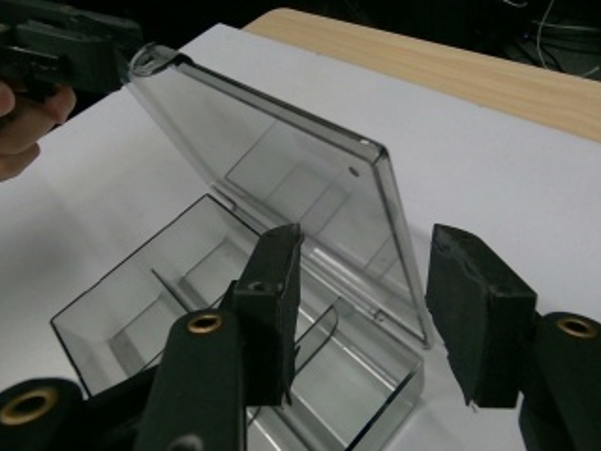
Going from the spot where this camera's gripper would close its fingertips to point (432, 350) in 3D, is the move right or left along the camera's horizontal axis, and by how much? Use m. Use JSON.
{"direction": "right", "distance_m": 0.057}

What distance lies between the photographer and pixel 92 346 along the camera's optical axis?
10.67 inches

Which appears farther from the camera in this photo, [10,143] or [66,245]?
[66,245]

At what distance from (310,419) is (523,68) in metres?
0.368

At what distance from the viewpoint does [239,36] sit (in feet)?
1.759

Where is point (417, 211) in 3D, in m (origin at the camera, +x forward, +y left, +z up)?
(0.283, -0.083, 0.010)

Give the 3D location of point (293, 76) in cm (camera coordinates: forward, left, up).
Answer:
(43.9, 0.6, 16.1)

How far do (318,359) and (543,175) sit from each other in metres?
0.196

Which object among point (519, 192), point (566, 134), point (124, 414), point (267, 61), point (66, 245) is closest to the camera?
point (124, 414)

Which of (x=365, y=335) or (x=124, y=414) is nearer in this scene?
(x=124, y=414)

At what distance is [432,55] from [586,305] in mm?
314

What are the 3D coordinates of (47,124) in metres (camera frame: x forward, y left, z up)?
(0.254, 0.152, 0.061)

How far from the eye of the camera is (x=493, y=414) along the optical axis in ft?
0.633

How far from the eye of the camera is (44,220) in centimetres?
40.1

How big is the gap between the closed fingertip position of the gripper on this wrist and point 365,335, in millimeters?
126

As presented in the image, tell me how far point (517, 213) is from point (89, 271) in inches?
12.81

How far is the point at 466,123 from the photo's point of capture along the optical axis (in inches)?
12.73

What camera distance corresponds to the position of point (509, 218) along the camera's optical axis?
25.8 cm

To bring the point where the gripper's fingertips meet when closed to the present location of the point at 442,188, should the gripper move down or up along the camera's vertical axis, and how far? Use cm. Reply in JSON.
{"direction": "up", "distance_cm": 3.3}

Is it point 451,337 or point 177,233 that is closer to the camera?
point 451,337

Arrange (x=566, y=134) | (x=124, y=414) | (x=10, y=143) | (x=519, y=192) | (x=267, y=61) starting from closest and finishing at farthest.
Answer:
1. (x=124, y=414)
2. (x=10, y=143)
3. (x=519, y=192)
4. (x=566, y=134)
5. (x=267, y=61)

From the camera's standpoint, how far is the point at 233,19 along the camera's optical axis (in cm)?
104.0

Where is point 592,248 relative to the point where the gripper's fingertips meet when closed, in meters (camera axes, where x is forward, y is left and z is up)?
(0.118, -0.157, -0.007)

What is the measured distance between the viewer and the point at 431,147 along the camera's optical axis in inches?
12.50

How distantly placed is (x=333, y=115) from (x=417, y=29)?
3.742 feet

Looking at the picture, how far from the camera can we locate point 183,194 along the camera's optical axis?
1.202ft

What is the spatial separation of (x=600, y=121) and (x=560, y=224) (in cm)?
13.6
